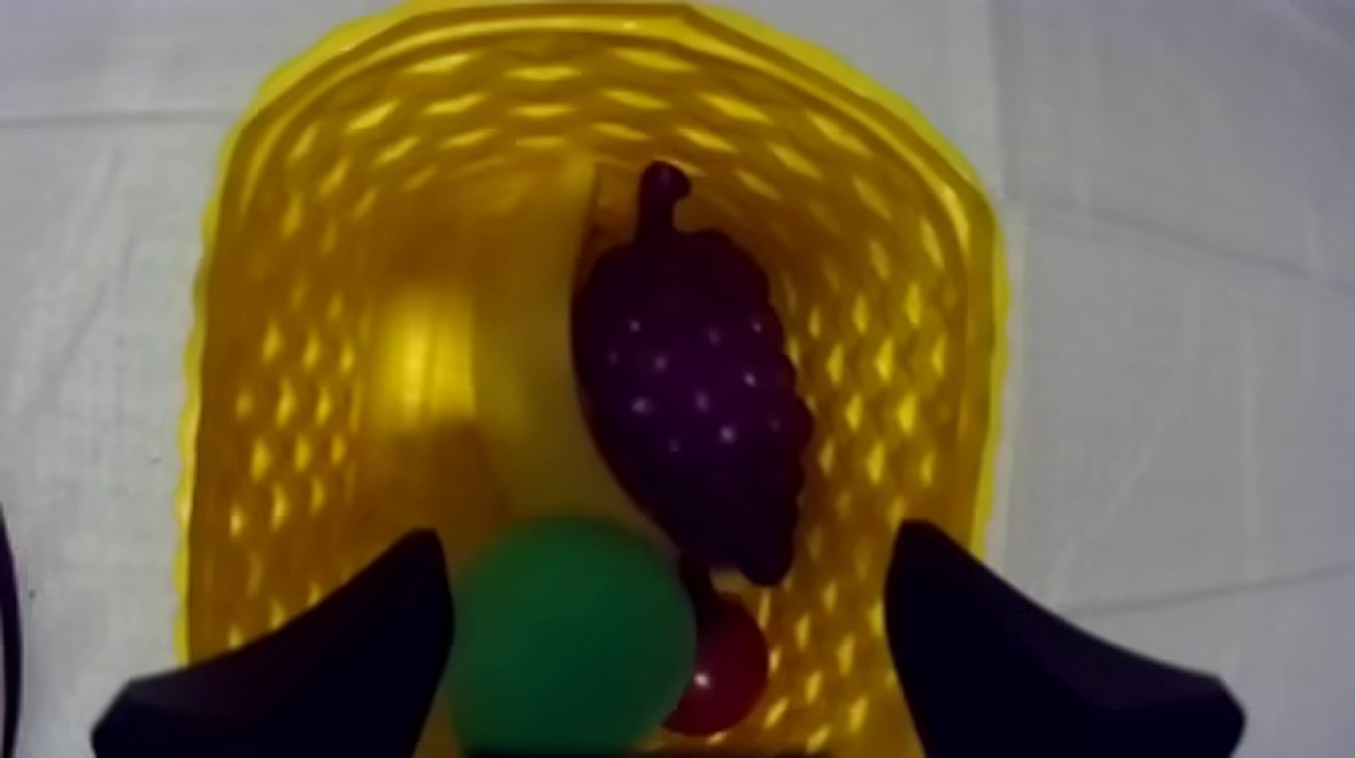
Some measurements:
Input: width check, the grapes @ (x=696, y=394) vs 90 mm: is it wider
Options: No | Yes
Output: No
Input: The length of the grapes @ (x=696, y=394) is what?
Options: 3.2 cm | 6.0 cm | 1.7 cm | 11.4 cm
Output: 11.4 cm
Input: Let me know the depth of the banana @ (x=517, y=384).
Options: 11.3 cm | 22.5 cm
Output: 22.5 cm
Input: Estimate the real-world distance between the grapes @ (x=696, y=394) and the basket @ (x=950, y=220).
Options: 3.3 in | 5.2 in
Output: 3.3 in
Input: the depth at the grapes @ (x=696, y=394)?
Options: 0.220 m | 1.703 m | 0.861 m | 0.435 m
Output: 0.220 m
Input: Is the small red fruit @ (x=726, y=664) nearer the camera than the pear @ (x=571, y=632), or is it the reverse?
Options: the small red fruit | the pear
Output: the pear
